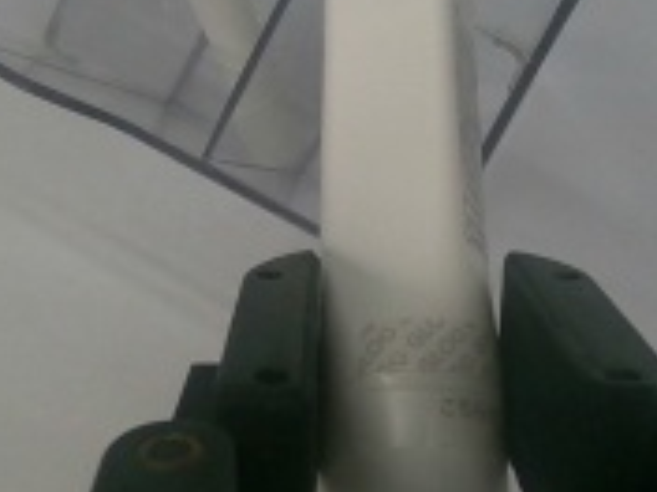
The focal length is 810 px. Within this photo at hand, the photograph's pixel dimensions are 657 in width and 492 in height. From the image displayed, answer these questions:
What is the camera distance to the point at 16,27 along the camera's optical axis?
23.2cm

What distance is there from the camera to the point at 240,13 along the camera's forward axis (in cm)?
15.8

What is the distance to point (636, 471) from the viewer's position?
7.1 centimetres

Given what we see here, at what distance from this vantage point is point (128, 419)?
233mm

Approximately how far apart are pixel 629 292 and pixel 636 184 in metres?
0.03

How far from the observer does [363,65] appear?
95mm

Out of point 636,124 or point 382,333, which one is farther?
point 636,124

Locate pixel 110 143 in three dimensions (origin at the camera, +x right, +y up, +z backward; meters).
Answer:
(-0.062, 0.029, -0.230)

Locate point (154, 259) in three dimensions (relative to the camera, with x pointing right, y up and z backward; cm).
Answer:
(-4.9, -0.4, -22.9)

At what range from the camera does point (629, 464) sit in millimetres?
71

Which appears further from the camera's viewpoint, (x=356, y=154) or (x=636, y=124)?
(x=636, y=124)

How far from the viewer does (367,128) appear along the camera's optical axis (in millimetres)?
92

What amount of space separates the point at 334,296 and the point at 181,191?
0.484ft

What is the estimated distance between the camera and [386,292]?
0.09m

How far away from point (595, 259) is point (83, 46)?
0.497 ft

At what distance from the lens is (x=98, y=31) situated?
8.99 inches

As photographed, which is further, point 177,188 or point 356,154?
point 177,188

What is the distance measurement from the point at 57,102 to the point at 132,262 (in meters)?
0.05

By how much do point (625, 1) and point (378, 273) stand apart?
155 millimetres

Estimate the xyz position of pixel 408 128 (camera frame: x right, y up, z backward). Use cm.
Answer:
(0.9, 1.3, -9.1)

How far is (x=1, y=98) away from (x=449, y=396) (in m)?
0.19
